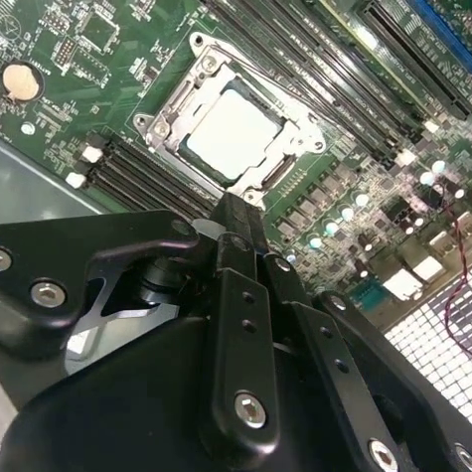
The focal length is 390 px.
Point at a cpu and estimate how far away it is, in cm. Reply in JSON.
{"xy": [231, 134], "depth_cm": 23.5}
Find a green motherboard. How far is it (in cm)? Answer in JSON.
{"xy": [72, 49], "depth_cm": 22.1}
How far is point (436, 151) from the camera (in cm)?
24.8
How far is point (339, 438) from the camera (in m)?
0.07
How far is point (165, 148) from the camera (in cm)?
24.6
